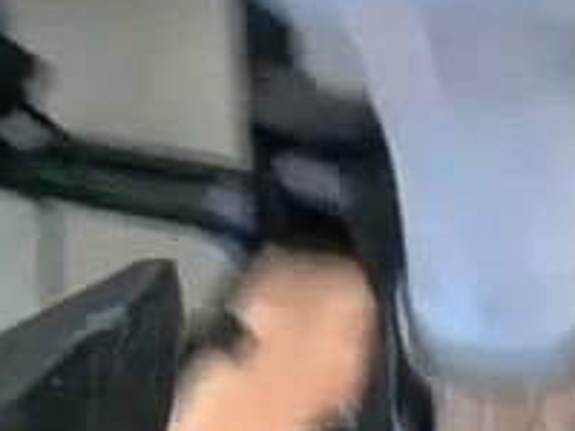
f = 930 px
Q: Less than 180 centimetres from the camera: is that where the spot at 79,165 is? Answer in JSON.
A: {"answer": true}
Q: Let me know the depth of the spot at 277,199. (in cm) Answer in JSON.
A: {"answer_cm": 69.5}
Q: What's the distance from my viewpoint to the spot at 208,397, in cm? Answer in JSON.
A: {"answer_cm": 58.3}
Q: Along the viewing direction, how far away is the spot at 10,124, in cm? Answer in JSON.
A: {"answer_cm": 75.5}
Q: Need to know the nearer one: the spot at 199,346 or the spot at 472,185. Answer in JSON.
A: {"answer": "spot at 472,185"}
